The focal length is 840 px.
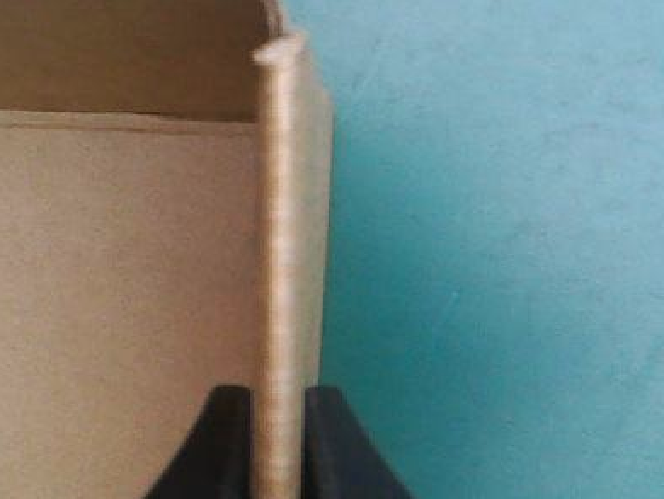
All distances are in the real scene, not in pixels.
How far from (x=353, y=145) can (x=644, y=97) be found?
0.055 m

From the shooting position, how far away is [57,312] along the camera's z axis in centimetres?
17.2

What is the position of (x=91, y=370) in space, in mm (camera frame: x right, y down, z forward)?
(-50, 25, 174)

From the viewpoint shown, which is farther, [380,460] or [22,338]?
[22,338]

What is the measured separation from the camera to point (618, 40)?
6.44 inches

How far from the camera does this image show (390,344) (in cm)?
17.4

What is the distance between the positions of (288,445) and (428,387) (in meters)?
0.087

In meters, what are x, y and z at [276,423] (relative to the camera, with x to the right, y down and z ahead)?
(-0.006, 0.019, 0.090)

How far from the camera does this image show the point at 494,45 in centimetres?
16.5

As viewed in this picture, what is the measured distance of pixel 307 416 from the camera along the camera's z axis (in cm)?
10.8

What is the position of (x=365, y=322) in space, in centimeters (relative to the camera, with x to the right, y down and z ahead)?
(0.7, 1.5, 17.4)

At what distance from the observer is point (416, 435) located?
0.176 metres

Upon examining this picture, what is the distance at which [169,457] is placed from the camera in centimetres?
17.5

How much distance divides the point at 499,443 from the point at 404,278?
1.53 inches

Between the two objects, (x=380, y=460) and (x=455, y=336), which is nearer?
(x=380, y=460)

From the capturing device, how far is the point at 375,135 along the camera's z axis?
0.168 m

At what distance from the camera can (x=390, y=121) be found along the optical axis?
16.8cm

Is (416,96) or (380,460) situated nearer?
(380,460)

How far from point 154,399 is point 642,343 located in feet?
0.323

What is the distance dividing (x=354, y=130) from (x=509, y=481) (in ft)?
0.256
